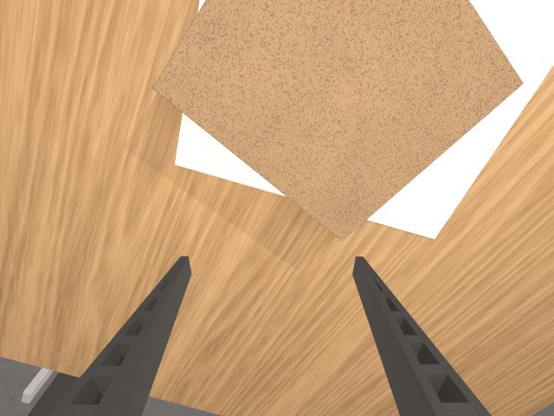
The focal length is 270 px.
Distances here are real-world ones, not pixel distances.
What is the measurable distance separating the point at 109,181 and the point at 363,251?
299 millimetres

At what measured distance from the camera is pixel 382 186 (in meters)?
0.25

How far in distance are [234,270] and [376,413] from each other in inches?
16.12

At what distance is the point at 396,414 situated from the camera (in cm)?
49.0

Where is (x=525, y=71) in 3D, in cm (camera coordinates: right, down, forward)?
(22.4, -12.3, 24.0)

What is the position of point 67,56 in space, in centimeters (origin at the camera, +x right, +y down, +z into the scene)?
(-18.2, -13.1, 23.1)

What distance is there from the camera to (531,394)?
0.47 metres

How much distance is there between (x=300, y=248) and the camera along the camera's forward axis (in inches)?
12.71

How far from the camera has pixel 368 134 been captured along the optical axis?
232mm

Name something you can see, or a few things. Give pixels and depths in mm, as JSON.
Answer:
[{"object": "box", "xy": [338, 93], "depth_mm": 216}]

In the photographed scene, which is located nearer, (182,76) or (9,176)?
(182,76)

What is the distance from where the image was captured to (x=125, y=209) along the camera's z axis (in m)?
0.30

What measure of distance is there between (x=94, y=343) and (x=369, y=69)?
1.633ft

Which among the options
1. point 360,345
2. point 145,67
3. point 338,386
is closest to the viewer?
point 145,67

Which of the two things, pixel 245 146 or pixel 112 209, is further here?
pixel 112 209

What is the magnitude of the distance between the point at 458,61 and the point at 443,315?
0.33 metres

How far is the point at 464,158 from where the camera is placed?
0.28 m

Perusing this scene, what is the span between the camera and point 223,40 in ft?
0.65
